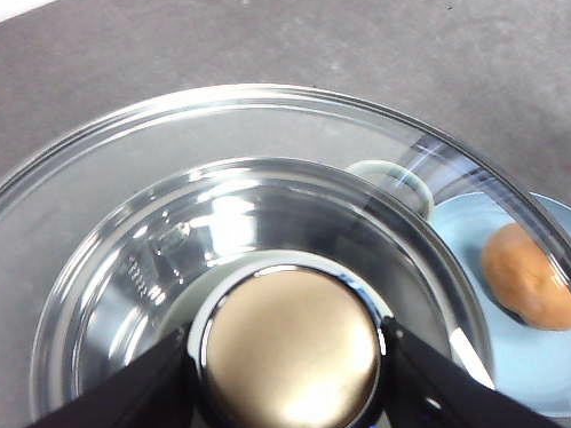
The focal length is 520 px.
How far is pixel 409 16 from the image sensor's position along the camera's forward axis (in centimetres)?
65.6

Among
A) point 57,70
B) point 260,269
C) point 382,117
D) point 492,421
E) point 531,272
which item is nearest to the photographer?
point 492,421

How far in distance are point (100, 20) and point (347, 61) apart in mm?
295

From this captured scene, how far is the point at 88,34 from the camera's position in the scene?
2.000 feet

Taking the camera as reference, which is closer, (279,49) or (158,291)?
(158,291)

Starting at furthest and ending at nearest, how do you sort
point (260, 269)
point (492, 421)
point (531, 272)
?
point (531, 272), point (260, 269), point (492, 421)

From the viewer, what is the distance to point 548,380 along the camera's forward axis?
1.337 feet

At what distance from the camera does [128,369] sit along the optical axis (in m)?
0.102

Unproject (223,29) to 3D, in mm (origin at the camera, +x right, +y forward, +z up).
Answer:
(-73, 627, 220)

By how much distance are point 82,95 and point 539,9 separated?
569 mm

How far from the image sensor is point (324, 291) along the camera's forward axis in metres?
0.113

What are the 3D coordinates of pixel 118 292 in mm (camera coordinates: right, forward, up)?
(-57, 176, -27)

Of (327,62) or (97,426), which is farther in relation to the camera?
(327,62)

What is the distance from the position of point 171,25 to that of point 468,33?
0.359 m

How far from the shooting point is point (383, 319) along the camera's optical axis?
0.126m

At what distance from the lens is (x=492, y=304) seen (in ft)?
1.448

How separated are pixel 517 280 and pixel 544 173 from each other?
0.560 feet

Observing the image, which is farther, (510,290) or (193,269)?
(510,290)

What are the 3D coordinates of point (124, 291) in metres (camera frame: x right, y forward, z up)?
(-0.055, 0.177, -0.026)

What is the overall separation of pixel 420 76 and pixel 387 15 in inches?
4.36

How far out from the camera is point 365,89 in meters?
0.581

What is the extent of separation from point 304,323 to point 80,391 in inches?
3.75

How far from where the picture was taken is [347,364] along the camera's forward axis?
107 mm
